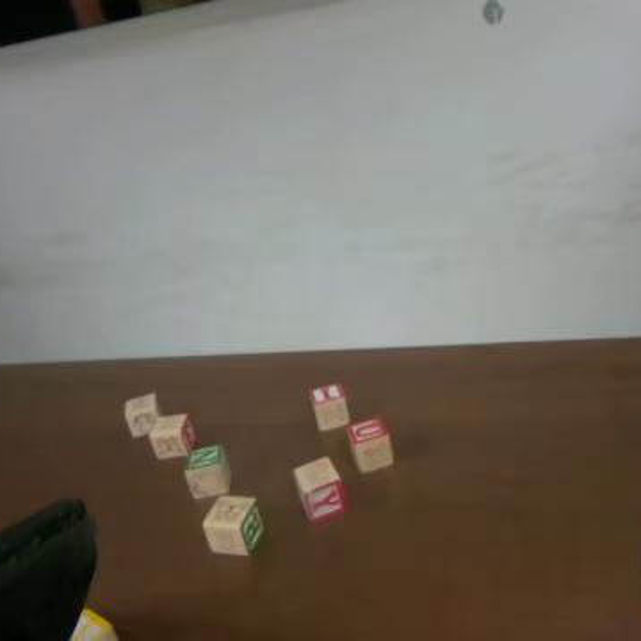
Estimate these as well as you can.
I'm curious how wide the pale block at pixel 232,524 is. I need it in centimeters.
4.2
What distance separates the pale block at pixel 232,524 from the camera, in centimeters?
40.7
